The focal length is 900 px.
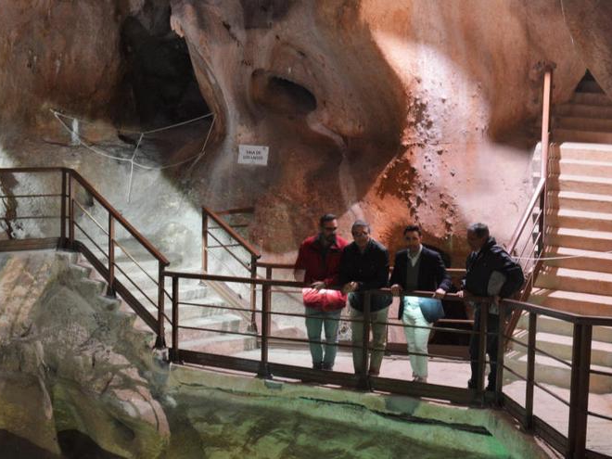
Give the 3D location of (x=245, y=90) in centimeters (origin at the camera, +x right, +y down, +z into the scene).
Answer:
(-88, -201, 1294)

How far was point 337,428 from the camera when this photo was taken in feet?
26.8

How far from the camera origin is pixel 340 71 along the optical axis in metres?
12.0

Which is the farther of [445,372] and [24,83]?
[24,83]

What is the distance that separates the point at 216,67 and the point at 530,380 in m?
7.55

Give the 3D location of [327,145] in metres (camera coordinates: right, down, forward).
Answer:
(0.31, -1.20, 12.74)

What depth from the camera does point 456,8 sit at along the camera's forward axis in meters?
11.1

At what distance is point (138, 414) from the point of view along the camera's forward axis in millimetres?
8896

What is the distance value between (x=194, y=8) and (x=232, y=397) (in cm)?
605

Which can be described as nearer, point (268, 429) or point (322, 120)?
point (268, 429)

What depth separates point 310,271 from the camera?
27.1ft

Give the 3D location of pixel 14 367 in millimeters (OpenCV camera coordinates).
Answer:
(-3161, 1498, 9691)

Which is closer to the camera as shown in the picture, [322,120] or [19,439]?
[19,439]

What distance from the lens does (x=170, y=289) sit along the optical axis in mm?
10841

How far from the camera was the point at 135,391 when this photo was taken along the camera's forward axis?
9.02m

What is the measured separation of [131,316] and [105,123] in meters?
6.33

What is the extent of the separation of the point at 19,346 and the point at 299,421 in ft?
11.1

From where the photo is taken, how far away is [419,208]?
11439 millimetres

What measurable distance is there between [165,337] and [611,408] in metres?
4.57

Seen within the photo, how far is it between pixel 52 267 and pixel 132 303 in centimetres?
116

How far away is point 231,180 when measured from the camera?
12887mm

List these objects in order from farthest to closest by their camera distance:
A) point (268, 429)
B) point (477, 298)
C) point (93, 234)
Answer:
point (93, 234) → point (268, 429) → point (477, 298)

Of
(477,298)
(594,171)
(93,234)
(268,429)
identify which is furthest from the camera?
(93,234)
